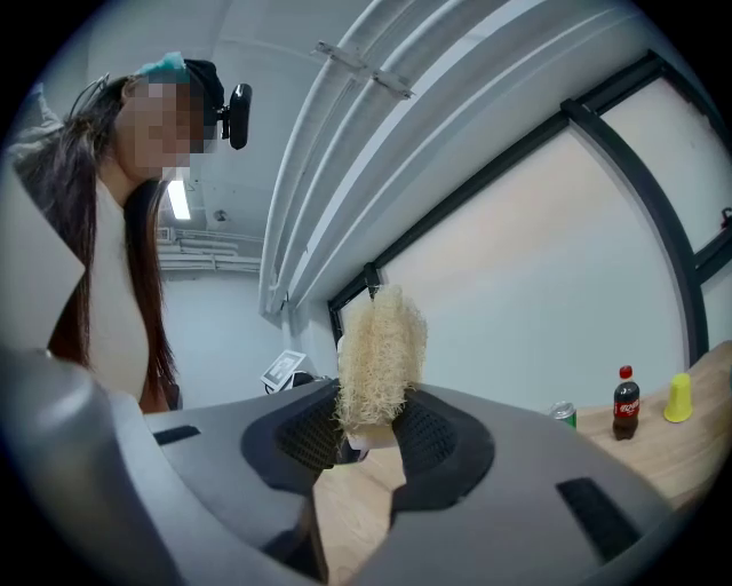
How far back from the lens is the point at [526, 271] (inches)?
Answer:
I'd say 24.1 in.
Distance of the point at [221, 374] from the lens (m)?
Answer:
Around 1.813 m.
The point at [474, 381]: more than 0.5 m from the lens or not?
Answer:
yes
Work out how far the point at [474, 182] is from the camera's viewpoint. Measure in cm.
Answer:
Roughly 73.1 cm from the viewpoint.
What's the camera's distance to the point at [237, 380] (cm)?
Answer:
The camera is 189.7 cm from the point at [237, 380].
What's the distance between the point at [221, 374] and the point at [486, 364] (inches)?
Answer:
About 113.7 in apart.
